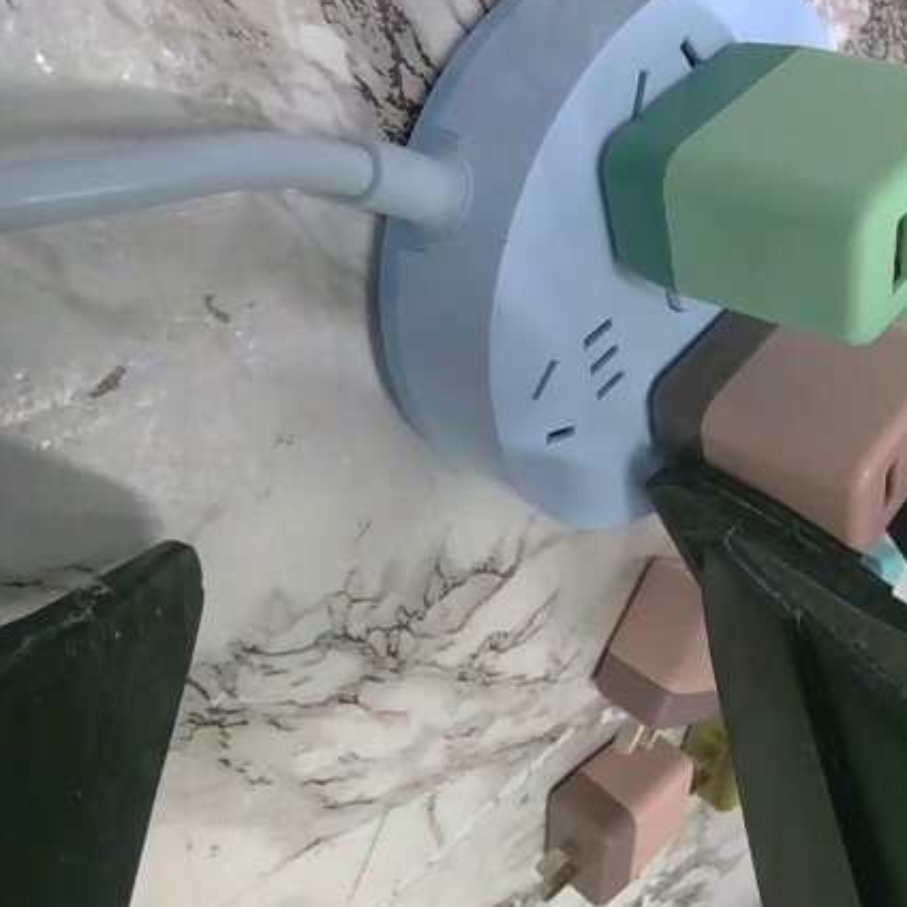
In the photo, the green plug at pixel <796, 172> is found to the right of the gripper.
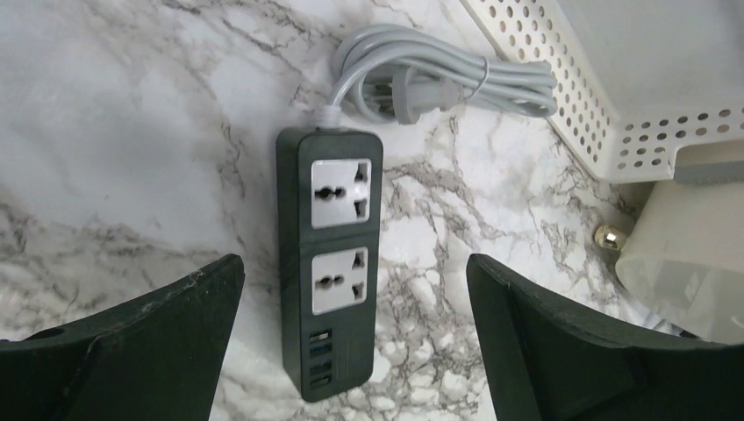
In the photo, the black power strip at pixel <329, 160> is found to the left of the gripper.
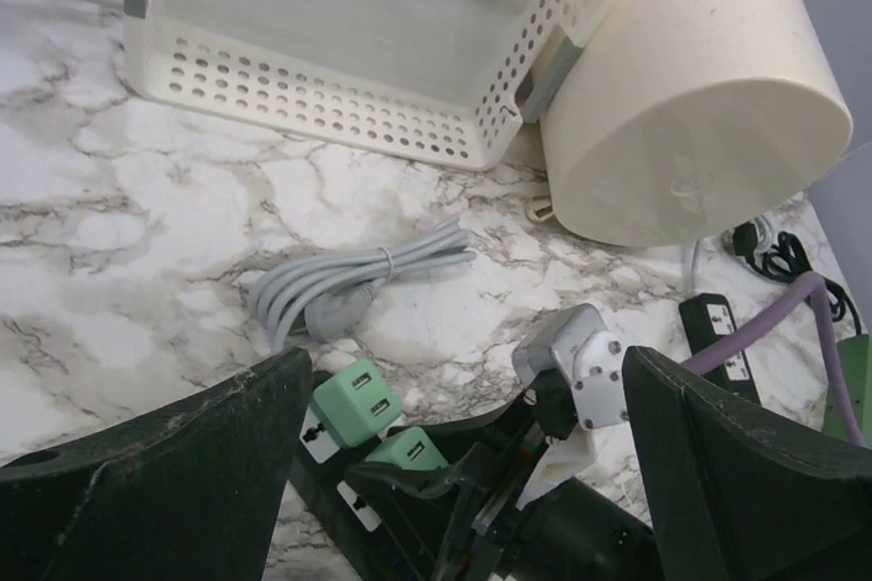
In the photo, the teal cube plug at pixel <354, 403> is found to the left of the gripper.
